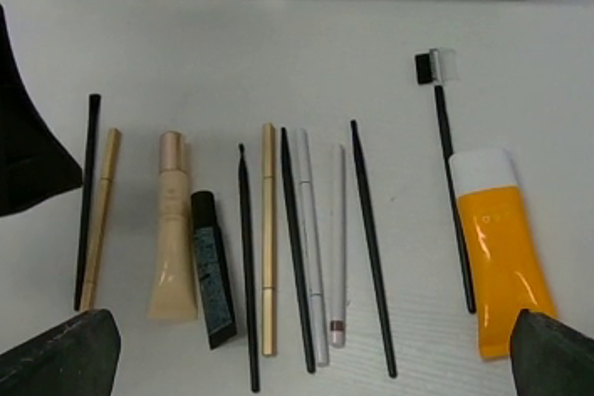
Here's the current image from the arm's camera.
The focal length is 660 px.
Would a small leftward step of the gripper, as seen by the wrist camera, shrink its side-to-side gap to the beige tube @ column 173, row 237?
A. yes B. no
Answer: A. yes
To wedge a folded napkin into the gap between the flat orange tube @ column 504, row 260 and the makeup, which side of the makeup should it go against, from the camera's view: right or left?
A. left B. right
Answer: B. right
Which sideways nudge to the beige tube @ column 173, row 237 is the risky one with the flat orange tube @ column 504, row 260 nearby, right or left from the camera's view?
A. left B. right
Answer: B. right
